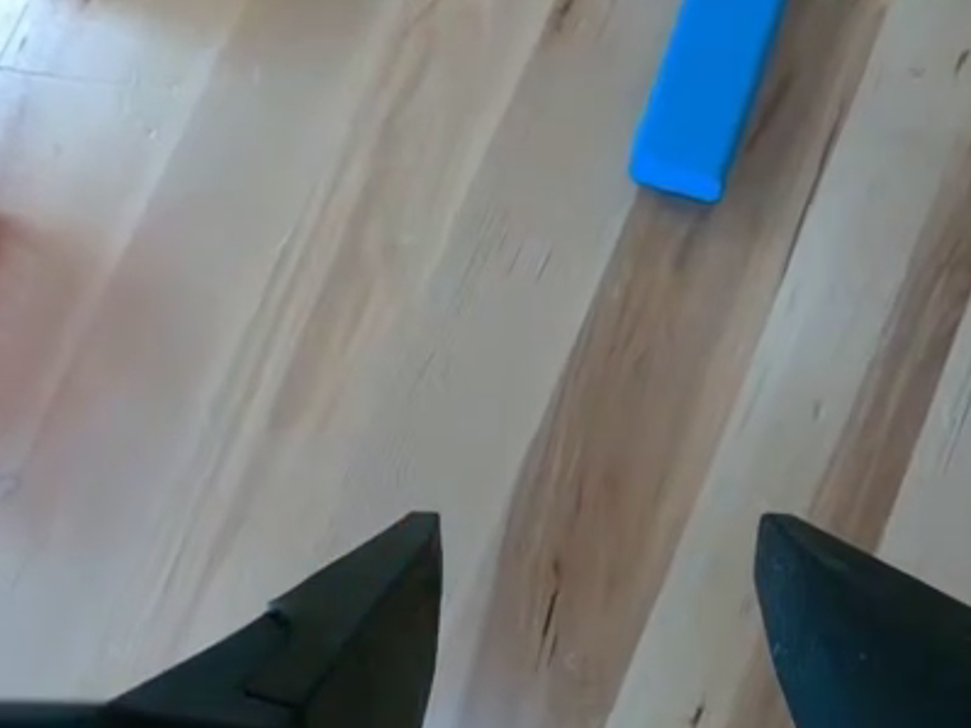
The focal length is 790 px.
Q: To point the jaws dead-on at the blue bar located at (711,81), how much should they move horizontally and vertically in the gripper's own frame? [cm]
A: In gripper coordinates, pointing the fingers straight at the blue bar located at (711,81) calls for a shift of 3.3 centimeters to the right and 6.7 centimeters up.
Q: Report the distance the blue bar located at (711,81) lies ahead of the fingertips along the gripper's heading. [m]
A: 0.121 meters or so.
